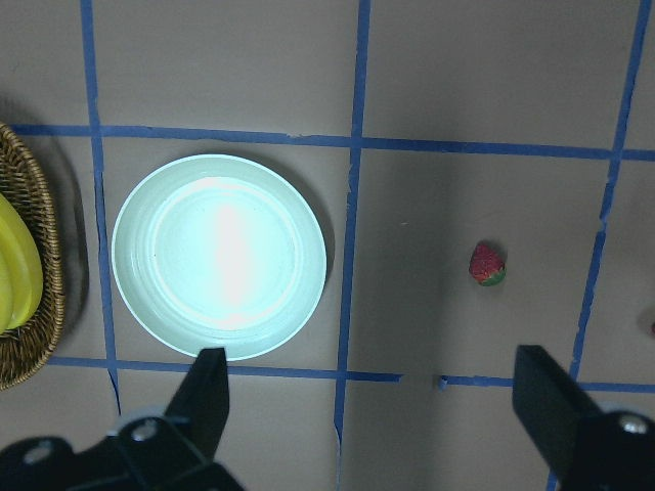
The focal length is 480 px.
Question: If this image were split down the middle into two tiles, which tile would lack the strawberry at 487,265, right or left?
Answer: left

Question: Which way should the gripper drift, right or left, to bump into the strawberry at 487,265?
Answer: right

